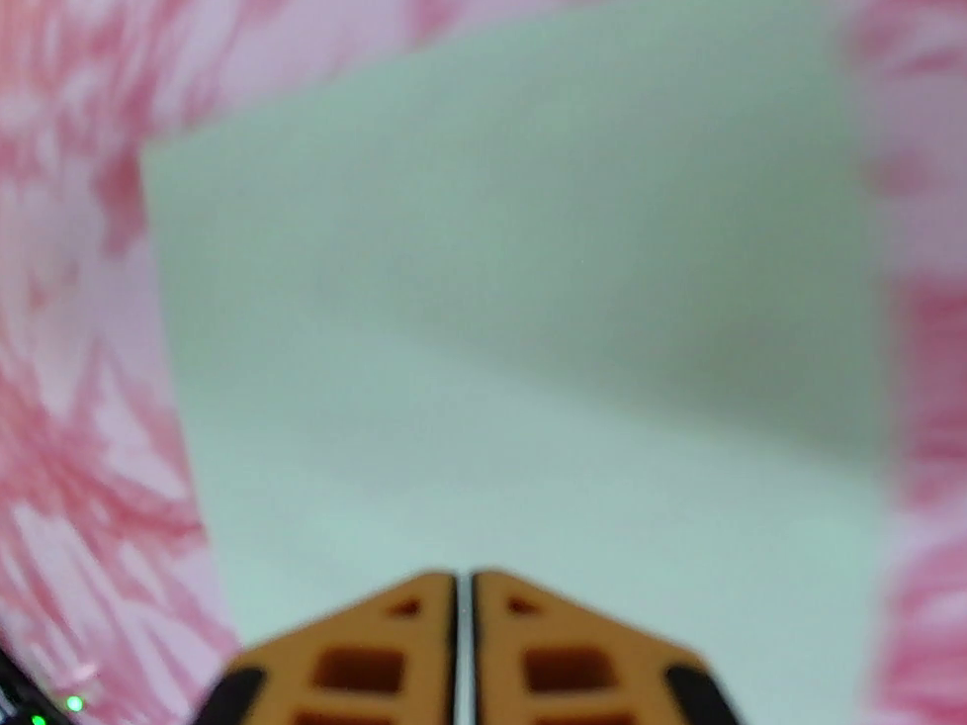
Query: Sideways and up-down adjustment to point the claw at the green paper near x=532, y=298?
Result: 11 millimeters right, 17 millimeters up
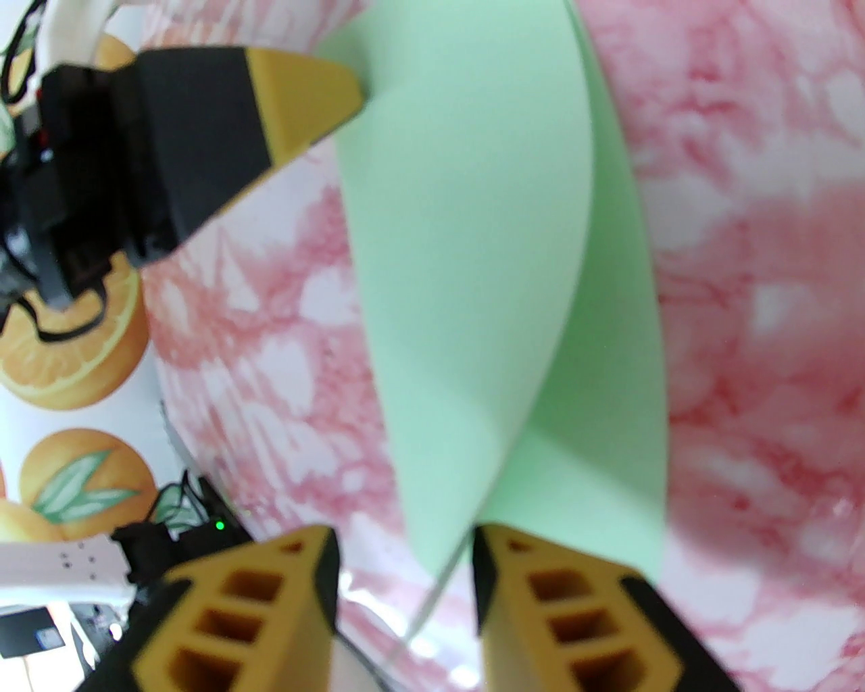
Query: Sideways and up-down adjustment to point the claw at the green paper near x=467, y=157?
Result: 13 millimeters right, 73 millimeters up
